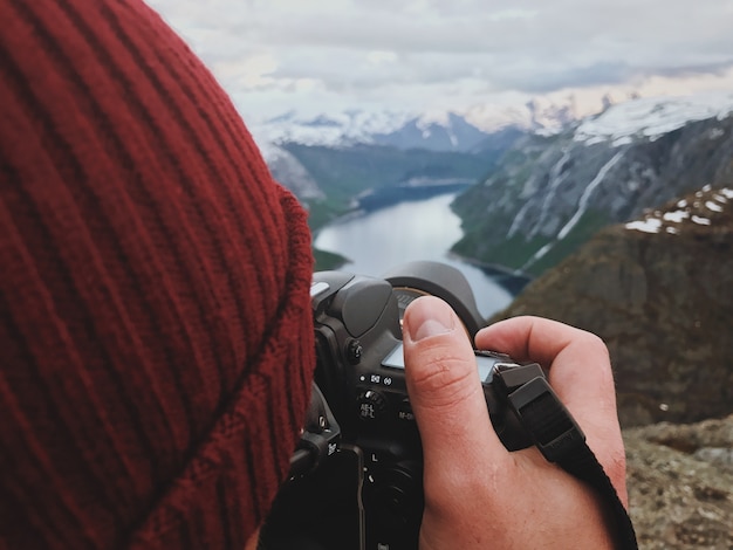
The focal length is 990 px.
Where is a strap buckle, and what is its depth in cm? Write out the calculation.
Location: (540, 411)
Endpoints: (505, 365), (570, 453)
Apparent span = √((570 - 505)² + (453 - 365)²) = 109 px
Actual span ≈ 4.0 cm
Distance from the camera = focal length × actual span / apparent span = 990 × 4.0 / 109 = 36.3 cm
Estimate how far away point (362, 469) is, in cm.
40.8
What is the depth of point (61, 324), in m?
0.258
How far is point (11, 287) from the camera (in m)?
0.252
